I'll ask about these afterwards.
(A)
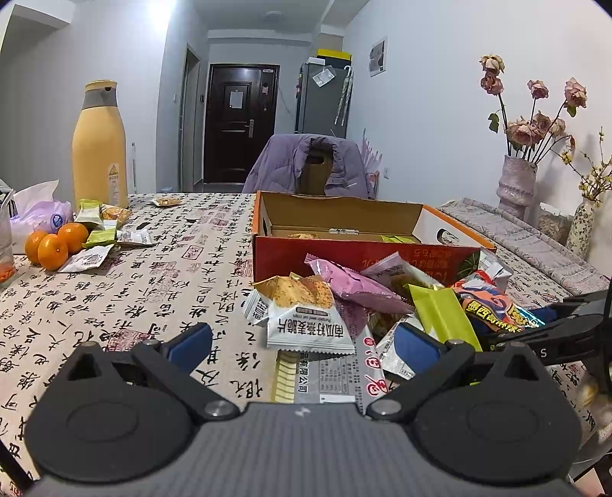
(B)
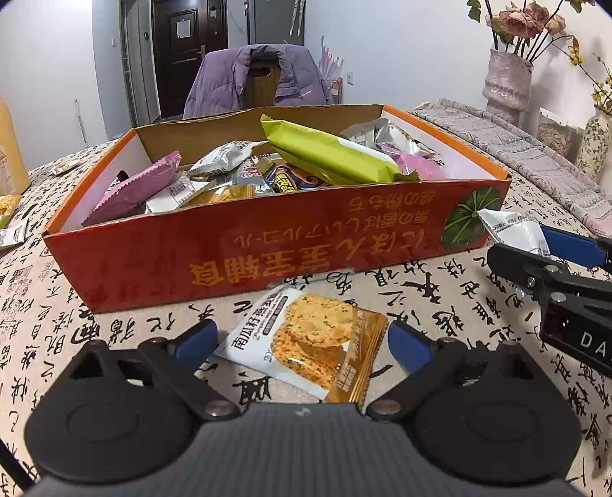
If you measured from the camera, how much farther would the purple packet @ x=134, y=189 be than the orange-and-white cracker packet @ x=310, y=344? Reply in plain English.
From the viewpoint, the purple packet @ x=134, y=189 is farther than the orange-and-white cracker packet @ x=310, y=344 by approximately 30 millimeters.
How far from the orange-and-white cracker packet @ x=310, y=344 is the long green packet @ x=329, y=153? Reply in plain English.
In the real scene, the long green packet @ x=329, y=153 and the orange-and-white cracker packet @ x=310, y=344 are separated by 126 millimeters, point to point.
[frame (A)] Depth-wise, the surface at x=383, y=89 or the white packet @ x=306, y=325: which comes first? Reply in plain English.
Depth-wise, of the surface at x=383, y=89 and the white packet @ x=306, y=325, the nearer is the white packet @ x=306, y=325.
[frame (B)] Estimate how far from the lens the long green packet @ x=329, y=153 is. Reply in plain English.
Along the camera's viewing axis, the long green packet @ x=329, y=153 is 188 millimeters out.
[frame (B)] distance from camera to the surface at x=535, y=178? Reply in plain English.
The surface at x=535, y=178 has a depth from the camera of 342 millimeters.
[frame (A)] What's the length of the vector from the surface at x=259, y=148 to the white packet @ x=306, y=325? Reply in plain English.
The surface at x=259, y=148 and the white packet @ x=306, y=325 are 4811 millimeters apart.
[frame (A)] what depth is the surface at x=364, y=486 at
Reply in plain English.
Looking through the camera, the surface at x=364, y=486 is about 36 millimeters away.
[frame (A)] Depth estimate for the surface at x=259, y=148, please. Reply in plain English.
From the look of it, the surface at x=259, y=148 is 4561 millimeters from the camera.
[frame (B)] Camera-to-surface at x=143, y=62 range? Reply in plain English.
The estimated depth of the surface at x=143, y=62 from the camera is 2822 millimeters.
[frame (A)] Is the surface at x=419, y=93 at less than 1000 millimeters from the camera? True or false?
False.
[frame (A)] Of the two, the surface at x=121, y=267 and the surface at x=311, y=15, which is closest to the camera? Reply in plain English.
Comparing how far the surface at x=121, y=267 and the surface at x=311, y=15 are from the camera, the nearer is the surface at x=121, y=267.
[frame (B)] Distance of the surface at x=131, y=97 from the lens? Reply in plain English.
The scene depth at the surface at x=131, y=97 is 2581 millimeters.
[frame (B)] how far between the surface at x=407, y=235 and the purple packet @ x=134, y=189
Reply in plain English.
The actual distance between the surface at x=407, y=235 and the purple packet @ x=134, y=189 is close to 186 millimeters.
